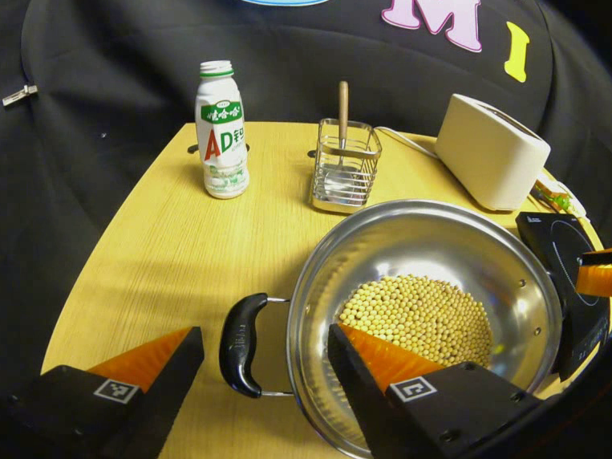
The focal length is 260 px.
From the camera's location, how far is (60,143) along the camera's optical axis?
0.374 metres

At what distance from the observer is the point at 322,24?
43.5 cm

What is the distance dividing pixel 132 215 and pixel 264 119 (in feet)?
1.589

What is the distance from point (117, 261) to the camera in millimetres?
230

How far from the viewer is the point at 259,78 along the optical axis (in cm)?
53.4

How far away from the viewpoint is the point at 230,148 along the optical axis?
28.2 cm

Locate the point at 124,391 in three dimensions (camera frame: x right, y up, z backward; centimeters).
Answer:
(-6.3, -7.1, -5.9)

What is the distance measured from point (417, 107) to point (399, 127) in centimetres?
9.9

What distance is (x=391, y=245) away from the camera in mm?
254

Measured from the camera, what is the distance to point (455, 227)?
245mm

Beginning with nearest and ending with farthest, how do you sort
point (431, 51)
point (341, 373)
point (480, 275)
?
point (341, 373) → point (480, 275) → point (431, 51)

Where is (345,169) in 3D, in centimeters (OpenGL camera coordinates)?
(4.8, 7.9, -29.8)

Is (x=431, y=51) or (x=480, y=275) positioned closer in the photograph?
(x=480, y=275)

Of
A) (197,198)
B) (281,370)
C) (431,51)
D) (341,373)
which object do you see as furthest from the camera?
(431,51)

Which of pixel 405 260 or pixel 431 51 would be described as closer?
pixel 405 260

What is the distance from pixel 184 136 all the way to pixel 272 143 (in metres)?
0.194

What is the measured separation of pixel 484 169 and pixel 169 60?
70.8cm

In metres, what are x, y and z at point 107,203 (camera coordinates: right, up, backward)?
(-0.536, 0.074, -0.556)

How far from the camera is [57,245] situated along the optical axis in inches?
15.80

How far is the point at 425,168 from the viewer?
1.568ft

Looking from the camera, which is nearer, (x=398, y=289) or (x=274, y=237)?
(x=398, y=289)

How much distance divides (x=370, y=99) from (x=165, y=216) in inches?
24.86

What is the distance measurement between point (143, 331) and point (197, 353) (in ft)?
0.327
